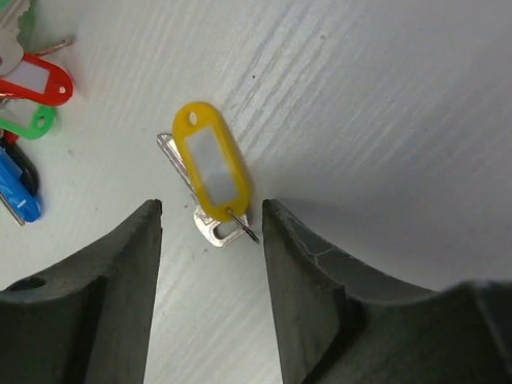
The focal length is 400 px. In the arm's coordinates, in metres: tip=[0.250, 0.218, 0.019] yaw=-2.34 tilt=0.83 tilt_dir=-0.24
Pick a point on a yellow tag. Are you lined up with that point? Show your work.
Yellow tag: pixel (209, 160)
Where the gripper would land, going straight down: (225, 199)
Error right in the picture ≈ -0.008 m
Error up in the picture ≈ 0.014 m
Picture right, in the arm's axes = (cos(yaw), sin(yaw)) = (cos(-2.34), sin(-2.34)) = (-0.696, -0.718)
Picture up, in the arm's axes = (-sin(yaw), cos(yaw)) = (0.718, -0.696)
Move = error right * picture right + error up * picture up = -0.008 * (-0.696, -0.718) + 0.014 * (0.718, -0.696) = (0.016, -0.004) m
Target = tip + move = (0.250, 0.218) + (0.016, -0.004) = (0.266, 0.214) m
Distance to move = sqrt(0.016^2 + (-0.004)^2) = 0.016 m
Lined up (within 0.02 m)? 0.016 < 0.02, so yes
